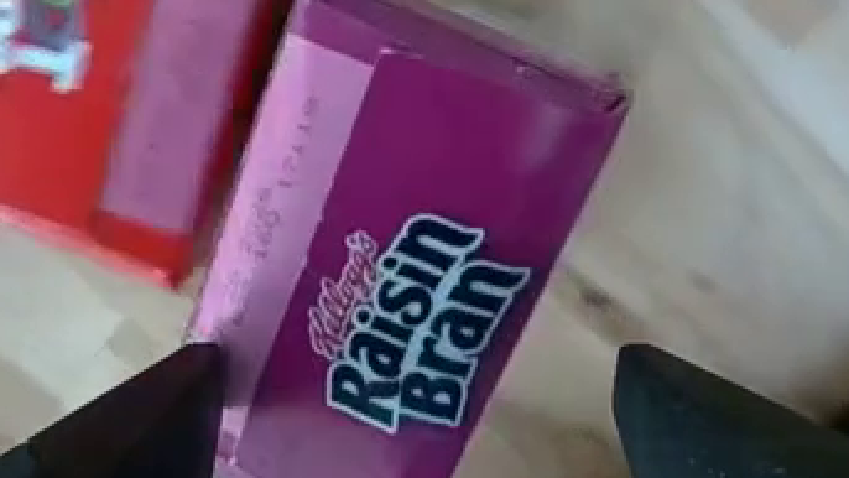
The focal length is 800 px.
Question: Give the depth of the magenta Raisin Bran box seen at [402, 328] relative to the camera. Give it in centimetres. Tell me briefly.
Answer: Approximately 9.7 centimetres.

Question: Find the gripper-frame vertical offset from the pointing axis to the magenta Raisin Bran box seen at [402, 328]. Give it in centimetres. Tell me briefly.
Answer: Estimate: 1.3 centimetres up.

